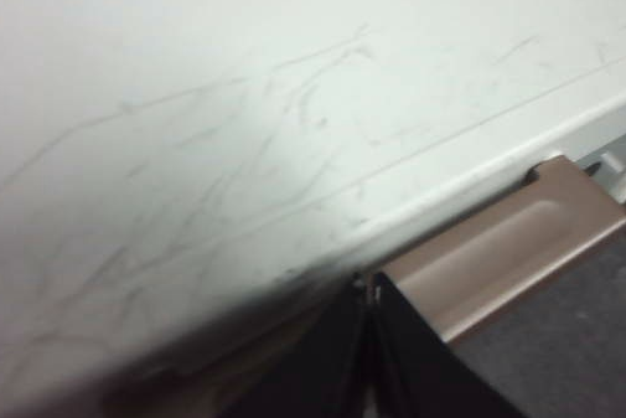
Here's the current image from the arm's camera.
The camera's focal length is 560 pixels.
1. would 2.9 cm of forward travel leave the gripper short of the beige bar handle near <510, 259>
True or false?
false
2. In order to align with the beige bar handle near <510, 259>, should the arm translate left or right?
right
